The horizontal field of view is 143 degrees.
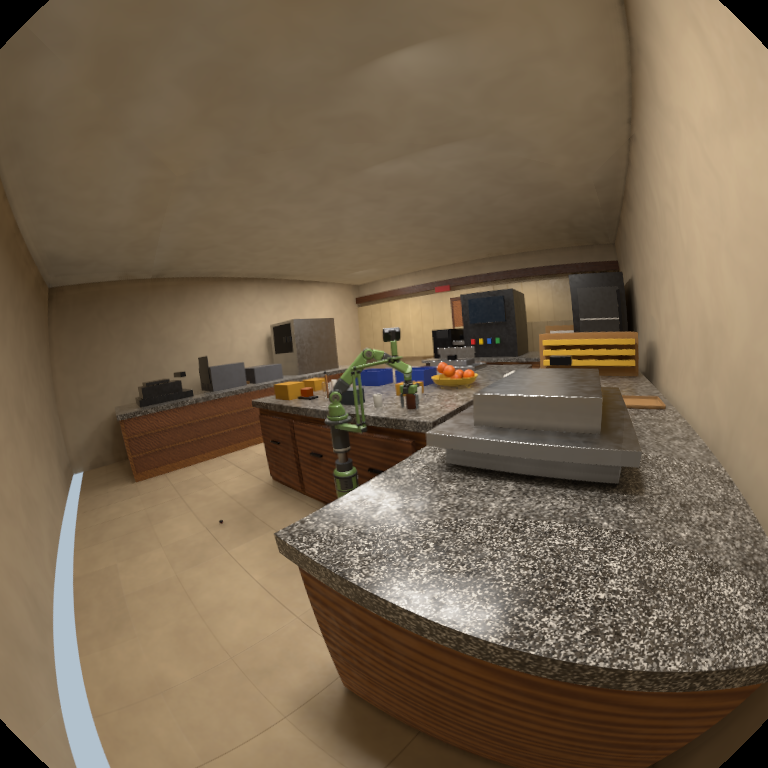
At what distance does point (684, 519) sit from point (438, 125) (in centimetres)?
258.6

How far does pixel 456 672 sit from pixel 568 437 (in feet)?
2.402

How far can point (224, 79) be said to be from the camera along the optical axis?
0.919 meters

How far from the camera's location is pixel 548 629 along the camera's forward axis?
1.120 ft

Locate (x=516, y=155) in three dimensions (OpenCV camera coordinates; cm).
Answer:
(117.5, -202.6, 201.5)

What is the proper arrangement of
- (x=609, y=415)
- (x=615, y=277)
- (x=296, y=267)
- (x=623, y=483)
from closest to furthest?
(x=623, y=483) → (x=609, y=415) → (x=615, y=277) → (x=296, y=267)

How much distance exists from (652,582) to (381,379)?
2985 millimetres

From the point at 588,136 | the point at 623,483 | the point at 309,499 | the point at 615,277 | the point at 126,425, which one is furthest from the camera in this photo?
the point at 615,277

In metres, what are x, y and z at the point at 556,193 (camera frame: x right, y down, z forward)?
(1.987, -2.195, 2.670)

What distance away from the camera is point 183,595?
1.325 metres

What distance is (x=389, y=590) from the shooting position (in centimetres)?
51.1

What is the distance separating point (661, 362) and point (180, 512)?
4.687m

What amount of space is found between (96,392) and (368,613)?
5.370 metres

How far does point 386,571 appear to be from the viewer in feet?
1.871

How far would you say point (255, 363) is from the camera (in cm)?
585.0

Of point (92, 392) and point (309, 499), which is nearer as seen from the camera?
point (309, 499)

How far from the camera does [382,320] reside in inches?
301.45

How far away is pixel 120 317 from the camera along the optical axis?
3.667 meters

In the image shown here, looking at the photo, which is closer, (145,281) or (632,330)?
(632,330)

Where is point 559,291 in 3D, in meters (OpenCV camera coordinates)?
(3.292, -1.735, 4.935)

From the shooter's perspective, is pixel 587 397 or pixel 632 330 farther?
pixel 632 330

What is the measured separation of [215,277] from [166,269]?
1.216m

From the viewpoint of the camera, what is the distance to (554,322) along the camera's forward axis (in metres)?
4.814
